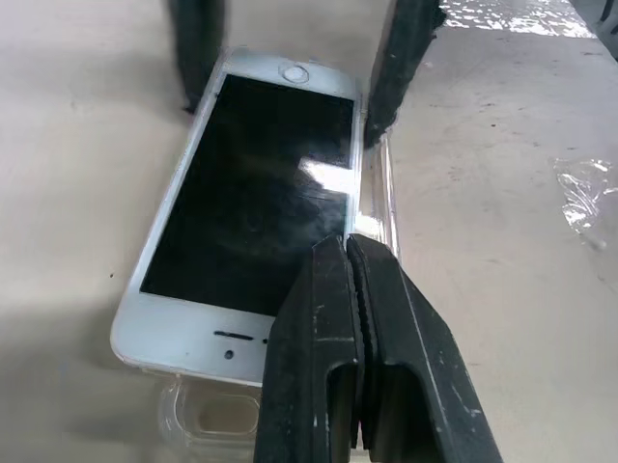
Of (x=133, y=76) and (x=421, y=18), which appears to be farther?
(x=133, y=76)

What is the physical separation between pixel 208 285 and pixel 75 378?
0.04m

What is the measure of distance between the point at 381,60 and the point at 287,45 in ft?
0.23

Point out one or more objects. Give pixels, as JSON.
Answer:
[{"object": "clear plastic phone case", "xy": [379, 207]}]

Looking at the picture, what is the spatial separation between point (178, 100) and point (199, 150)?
47 mm

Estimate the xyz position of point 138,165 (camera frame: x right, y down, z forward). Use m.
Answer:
(-0.060, -0.024, 0.134)

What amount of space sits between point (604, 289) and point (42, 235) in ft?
0.60

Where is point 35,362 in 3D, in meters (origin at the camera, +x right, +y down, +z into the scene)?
(-0.072, 0.034, 0.098)

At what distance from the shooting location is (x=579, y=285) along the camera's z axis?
125 millimetres

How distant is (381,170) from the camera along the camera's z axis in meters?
0.14

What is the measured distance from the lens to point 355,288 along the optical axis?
0.07 metres

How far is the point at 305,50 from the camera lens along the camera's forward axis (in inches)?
7.04

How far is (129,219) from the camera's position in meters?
0.12

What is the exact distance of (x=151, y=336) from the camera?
0.294 ft

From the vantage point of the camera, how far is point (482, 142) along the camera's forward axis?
15.8 cm

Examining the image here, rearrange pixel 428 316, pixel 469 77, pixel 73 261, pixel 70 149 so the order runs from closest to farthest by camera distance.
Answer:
pixel 428 316
pixel 73 261
pixel 70 149
pixel 469 77

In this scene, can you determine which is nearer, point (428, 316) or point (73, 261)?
point (428, 316)

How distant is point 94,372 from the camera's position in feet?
0.32
